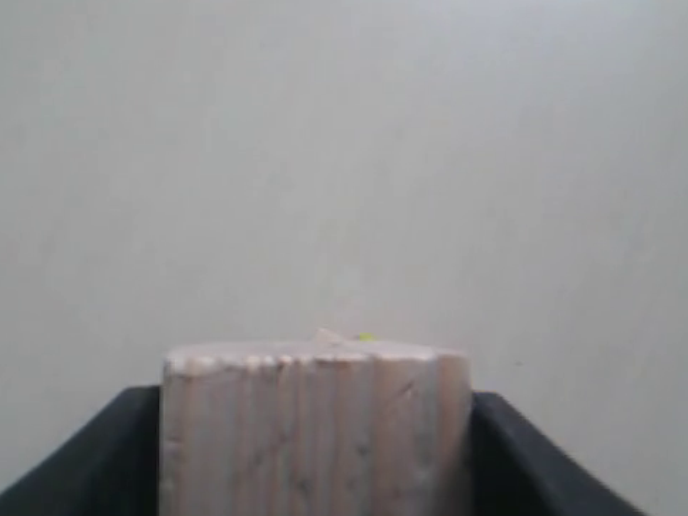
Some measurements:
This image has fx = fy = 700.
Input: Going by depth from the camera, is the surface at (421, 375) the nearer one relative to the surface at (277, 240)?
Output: yes
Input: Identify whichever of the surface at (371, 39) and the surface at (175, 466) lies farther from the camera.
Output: surface at (371, 39)
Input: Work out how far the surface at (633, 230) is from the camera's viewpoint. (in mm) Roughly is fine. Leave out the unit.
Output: 416
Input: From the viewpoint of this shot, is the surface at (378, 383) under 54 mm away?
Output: no
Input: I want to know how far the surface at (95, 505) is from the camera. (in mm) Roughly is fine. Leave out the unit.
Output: 85
